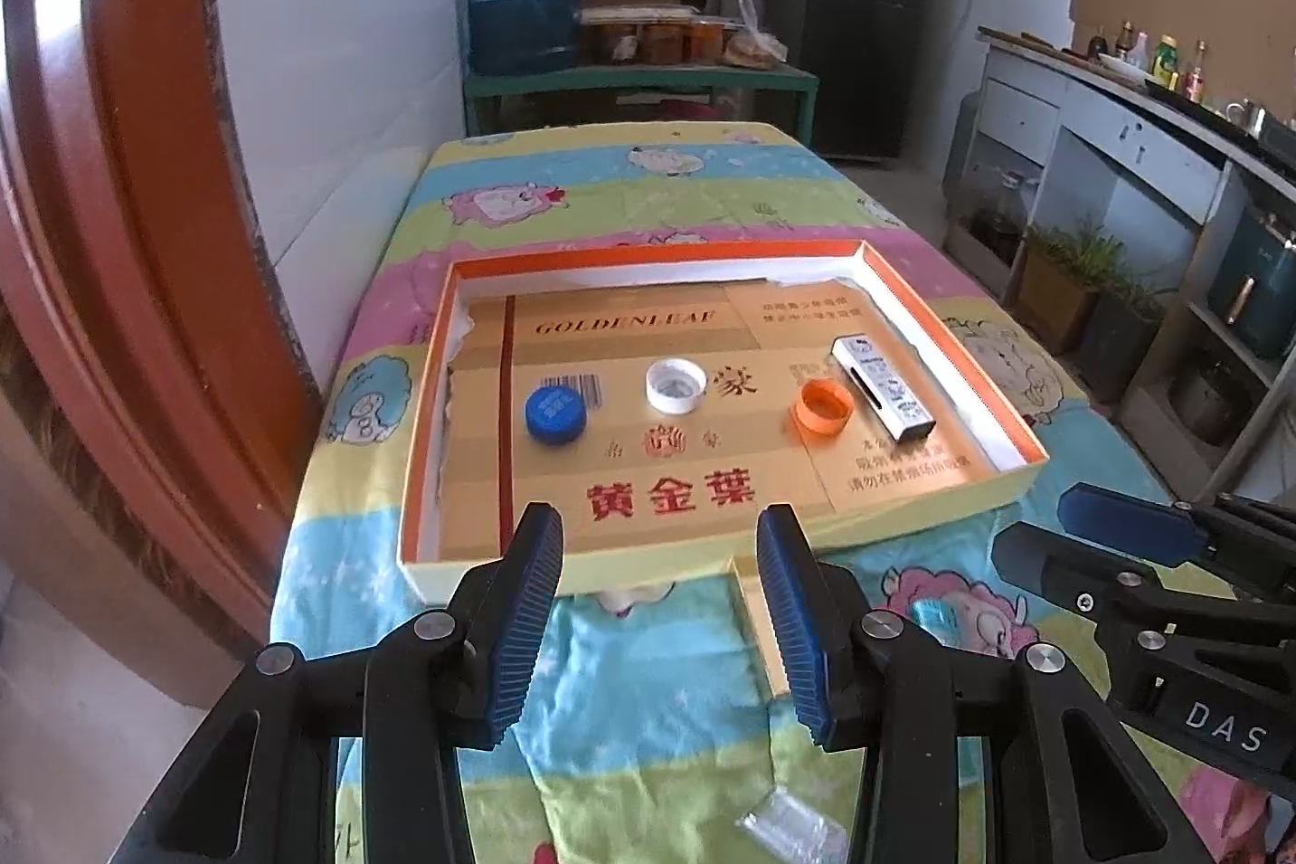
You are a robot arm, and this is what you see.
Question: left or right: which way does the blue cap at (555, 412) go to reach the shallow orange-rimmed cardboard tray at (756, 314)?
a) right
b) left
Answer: a

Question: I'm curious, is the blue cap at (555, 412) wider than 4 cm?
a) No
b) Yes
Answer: a

